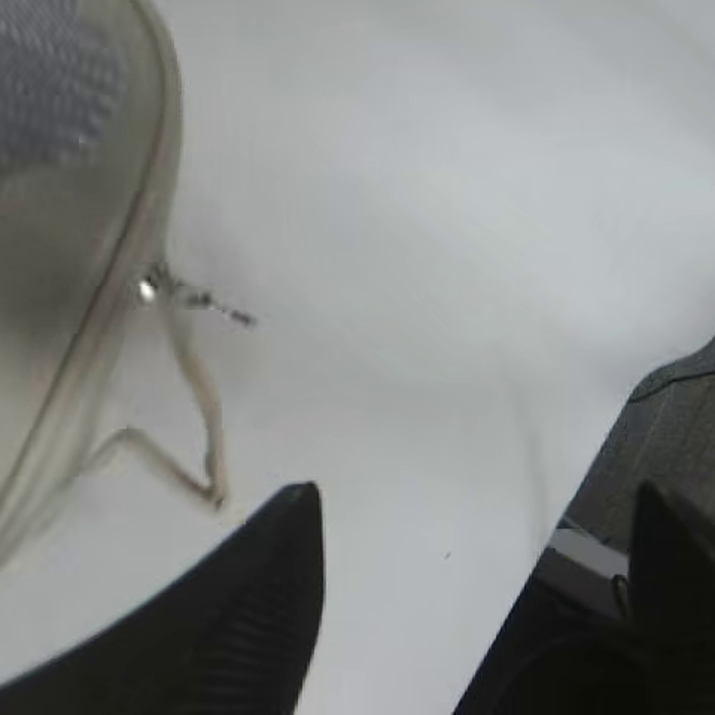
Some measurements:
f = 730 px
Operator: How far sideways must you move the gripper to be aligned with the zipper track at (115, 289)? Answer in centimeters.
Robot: For the zipper track at (115, 289): 7.5 centimeters to the left.
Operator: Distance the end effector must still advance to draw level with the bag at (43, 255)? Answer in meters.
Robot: About 0.045 meters, forward only.
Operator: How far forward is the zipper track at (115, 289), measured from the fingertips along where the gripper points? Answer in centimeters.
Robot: Around 4.6 centimeters forward.
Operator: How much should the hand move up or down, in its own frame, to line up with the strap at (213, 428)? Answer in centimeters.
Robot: The up/down move of the end effector in its own frame that lines it up with the strap at (213, 428) is 6.2 centimeters down.
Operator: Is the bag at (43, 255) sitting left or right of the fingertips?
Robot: Pretty sure it's left.
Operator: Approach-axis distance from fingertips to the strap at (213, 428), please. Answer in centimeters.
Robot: Around 15.5 centimeters forward.
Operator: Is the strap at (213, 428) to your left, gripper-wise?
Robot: yep
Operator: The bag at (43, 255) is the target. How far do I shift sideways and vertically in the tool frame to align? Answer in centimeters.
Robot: The alignment correction needed for the bag at (43, 255) in gripper coordinates is 8.7 centimeters to the left and 3.7 centimeters up.
